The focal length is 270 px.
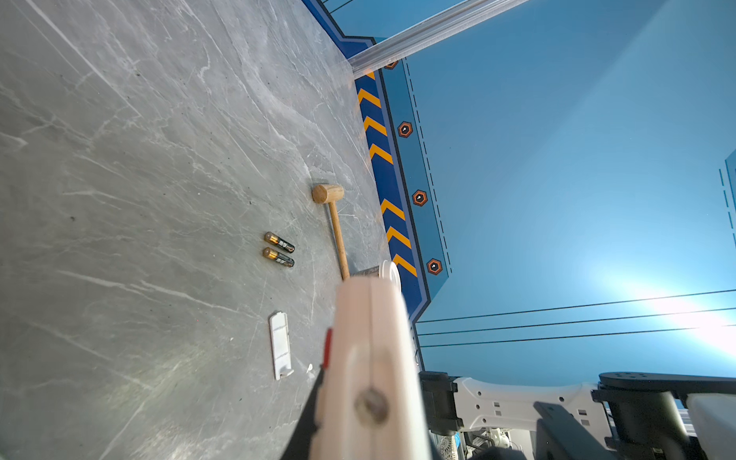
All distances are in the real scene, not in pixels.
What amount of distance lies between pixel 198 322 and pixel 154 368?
3.9 centimetres

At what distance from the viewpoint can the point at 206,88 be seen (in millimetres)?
257

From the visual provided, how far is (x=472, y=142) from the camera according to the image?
743mm

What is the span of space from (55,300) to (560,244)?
866 mm

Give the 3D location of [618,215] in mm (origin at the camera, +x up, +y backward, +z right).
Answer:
(32, -653, 601)

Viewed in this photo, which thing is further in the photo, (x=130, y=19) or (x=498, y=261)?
(x=498, y=261)

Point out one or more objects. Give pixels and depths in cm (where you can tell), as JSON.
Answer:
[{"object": "white compartment cover", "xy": [280, 344], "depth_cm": 28.5}, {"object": "white remote control", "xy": [368, 323]}]

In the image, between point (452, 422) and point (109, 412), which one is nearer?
point (109, 412)

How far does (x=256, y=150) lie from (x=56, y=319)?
22.1 centimetres

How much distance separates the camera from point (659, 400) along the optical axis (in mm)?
315

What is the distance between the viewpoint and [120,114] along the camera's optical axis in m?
0.181

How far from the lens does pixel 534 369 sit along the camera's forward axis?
2.422 feet

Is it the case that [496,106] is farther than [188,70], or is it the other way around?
[496,106]

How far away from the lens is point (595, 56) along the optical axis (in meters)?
0.642

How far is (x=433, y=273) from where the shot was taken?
2.646ft

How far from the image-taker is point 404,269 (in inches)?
32.80

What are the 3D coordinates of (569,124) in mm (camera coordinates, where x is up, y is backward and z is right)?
(243, -669, 497)

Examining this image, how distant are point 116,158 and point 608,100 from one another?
0.906m
